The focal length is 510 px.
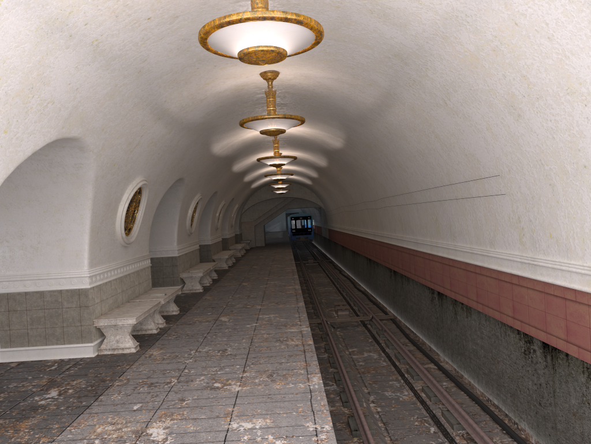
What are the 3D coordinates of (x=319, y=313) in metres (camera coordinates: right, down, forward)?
(0.67, 2.56, 14.39)

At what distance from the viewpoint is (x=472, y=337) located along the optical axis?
8.09 meters

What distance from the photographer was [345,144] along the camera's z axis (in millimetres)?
12378

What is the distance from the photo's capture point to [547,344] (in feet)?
18.9

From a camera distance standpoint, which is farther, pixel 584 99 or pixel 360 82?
pixel 360 82

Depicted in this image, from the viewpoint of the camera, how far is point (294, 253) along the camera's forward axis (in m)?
40.0

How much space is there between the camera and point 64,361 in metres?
7.06

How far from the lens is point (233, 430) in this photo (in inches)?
175

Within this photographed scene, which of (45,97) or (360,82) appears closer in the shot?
(45,97)

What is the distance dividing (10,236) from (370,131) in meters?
6.35

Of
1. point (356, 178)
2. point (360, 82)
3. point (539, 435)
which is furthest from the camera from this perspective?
point (356, 178)

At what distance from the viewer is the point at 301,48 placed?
166 inches

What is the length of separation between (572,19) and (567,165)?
153 cm

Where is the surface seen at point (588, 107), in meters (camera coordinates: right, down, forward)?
(2.29, -0.89, 3.99)

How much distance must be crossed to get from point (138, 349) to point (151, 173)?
3.30 m

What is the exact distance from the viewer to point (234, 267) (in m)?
19.6

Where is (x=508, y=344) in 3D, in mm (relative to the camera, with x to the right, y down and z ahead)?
(2821, 1622, 6771)

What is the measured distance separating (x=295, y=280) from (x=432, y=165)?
285 inches

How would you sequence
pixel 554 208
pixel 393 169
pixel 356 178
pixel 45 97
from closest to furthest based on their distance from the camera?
pixel 45 97, pixel 554 208, pixel 393 169, pixel 356 178

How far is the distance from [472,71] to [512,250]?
2316 millimetres

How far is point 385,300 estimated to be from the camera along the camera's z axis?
15.3 meters

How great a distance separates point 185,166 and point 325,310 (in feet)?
21.4

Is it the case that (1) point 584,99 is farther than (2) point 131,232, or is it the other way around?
(2) point 131,232
